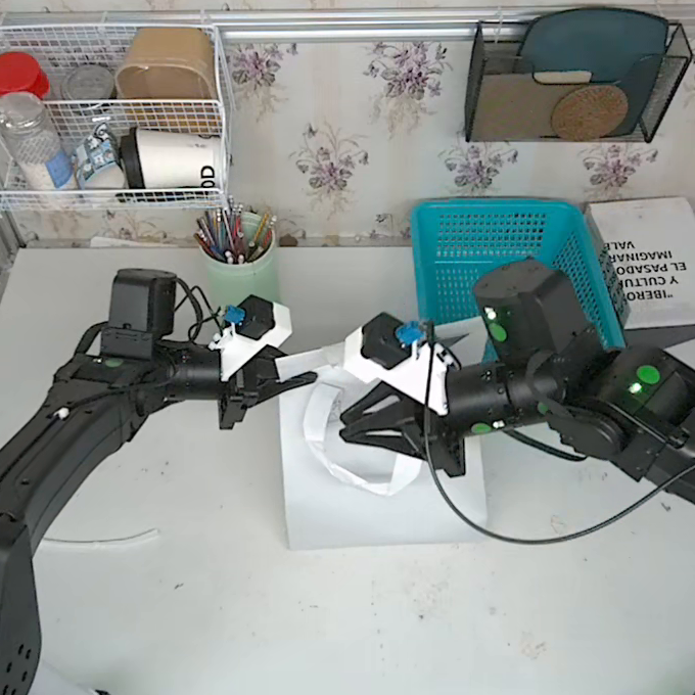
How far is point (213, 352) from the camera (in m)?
0.729
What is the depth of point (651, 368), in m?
0.513
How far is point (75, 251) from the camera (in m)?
1.241
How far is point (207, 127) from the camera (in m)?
0.970
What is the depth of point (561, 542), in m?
0.473
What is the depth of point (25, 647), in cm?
46.9
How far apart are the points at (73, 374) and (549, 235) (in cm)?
78.3
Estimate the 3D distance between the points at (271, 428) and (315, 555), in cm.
20.0
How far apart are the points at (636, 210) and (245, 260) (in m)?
0.620
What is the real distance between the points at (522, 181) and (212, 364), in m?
0.678
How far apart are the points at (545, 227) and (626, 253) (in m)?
0.128
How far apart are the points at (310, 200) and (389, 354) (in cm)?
70.6
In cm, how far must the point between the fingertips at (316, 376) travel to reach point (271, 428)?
7.4
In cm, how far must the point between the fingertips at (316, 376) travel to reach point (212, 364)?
11.9
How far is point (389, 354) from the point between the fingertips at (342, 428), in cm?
13.1
